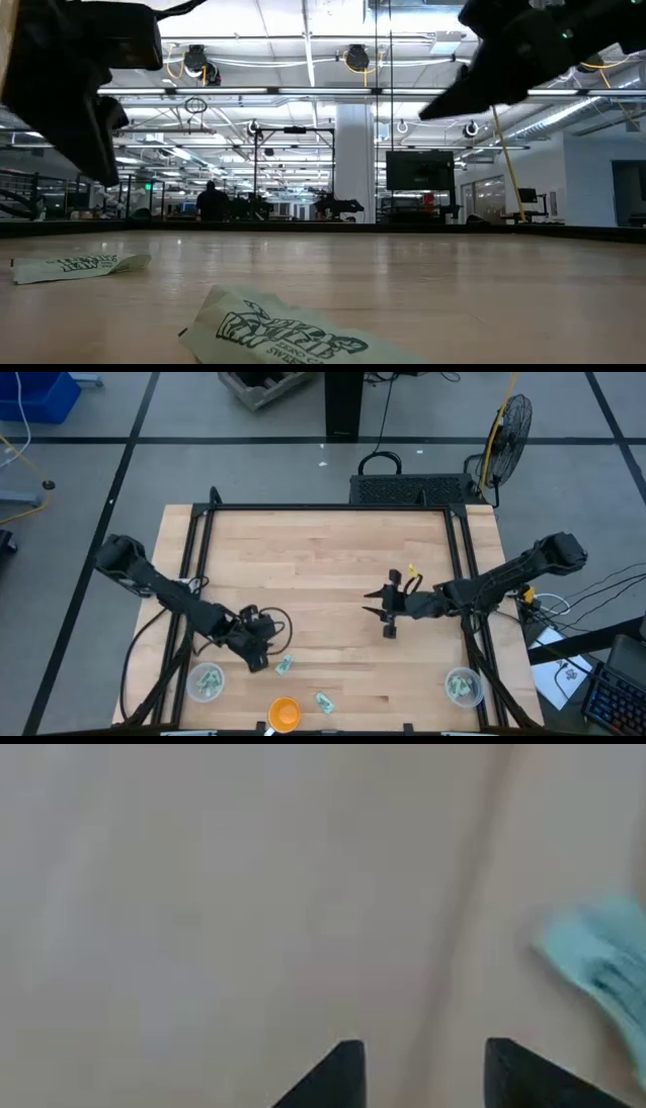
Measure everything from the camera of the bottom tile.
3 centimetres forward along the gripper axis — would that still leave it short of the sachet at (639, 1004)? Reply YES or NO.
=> YES
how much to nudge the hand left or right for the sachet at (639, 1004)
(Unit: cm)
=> Just about 6.4 centimetres right.
